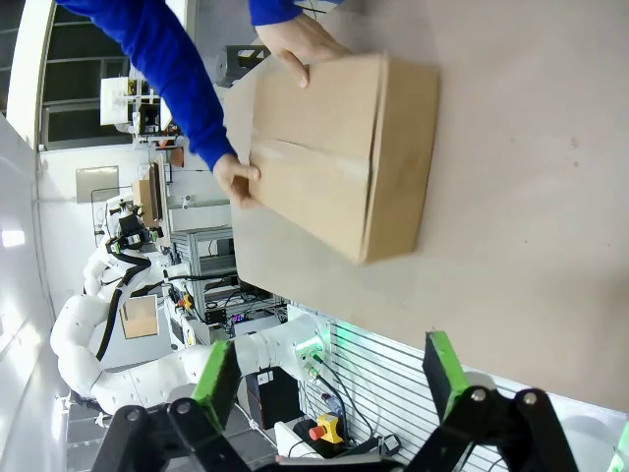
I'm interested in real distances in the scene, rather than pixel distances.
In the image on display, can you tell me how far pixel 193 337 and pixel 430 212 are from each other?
2142 millimetres

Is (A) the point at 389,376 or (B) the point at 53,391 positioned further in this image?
(B) the point at 53,391

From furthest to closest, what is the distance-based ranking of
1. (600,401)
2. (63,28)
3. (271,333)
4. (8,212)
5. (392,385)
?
1. (63,28)
2. (8,212)
3. (271,333)
4. (392,385)
5. (600,401)

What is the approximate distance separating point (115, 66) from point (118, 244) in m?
6.16

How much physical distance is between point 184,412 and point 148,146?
611.8cm

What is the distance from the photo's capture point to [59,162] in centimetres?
449.4

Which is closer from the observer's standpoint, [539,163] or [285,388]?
[539,163]

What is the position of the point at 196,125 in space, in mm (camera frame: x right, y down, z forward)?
(-221, -222, 611)

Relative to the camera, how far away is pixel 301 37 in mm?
436

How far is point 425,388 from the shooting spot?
687 millimetres

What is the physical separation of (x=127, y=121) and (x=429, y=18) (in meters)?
5.26

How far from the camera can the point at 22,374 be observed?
8.239 feet

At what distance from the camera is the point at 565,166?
0.30 metres

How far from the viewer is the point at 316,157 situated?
0.49 m

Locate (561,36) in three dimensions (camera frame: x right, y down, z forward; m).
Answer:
(0.261, -0.220, 0.264)

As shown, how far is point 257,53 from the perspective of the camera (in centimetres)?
246.0

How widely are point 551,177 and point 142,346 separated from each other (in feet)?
20.01

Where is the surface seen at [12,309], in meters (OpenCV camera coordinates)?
(-3.140, 0.664, 2.685)

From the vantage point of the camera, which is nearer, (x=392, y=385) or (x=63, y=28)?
(x=392, y=385)

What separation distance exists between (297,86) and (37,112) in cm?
583.1

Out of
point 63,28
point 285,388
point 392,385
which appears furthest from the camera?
point 63,28

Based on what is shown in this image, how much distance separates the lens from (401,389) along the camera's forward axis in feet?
2.46

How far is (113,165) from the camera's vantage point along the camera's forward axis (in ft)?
16.77
